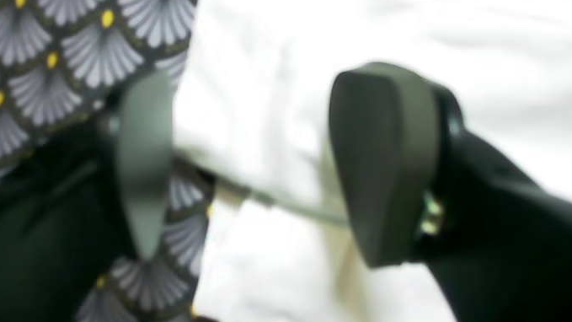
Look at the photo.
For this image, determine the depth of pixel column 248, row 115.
15.6 centimetres
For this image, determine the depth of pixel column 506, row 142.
15.1 centimetres
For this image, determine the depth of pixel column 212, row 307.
17.1 centimetres
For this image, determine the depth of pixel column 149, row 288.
17.8 centimetres
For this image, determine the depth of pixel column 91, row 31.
16.6 centimetres
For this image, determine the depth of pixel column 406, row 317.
16.5 centimetres
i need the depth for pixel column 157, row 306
17.8 centimetres
